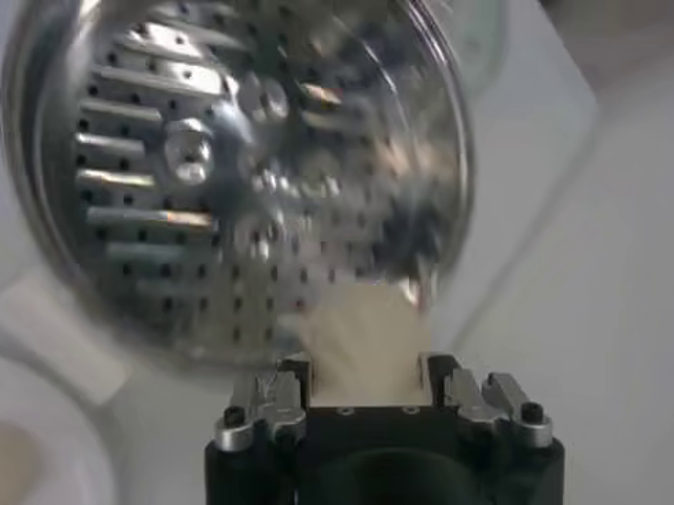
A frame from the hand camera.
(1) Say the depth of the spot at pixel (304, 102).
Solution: 35.8 centimetres.
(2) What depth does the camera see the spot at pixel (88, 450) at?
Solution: About 40.4 centimetres.
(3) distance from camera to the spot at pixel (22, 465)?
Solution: Roughly 38.8 centimetres from the viewpoint.
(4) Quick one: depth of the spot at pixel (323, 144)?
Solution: About 36.5 centimetres.
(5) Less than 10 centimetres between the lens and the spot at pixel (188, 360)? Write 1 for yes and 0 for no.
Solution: 0
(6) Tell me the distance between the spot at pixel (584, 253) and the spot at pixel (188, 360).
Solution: Roughly 51.4 centimetres in a straight line.
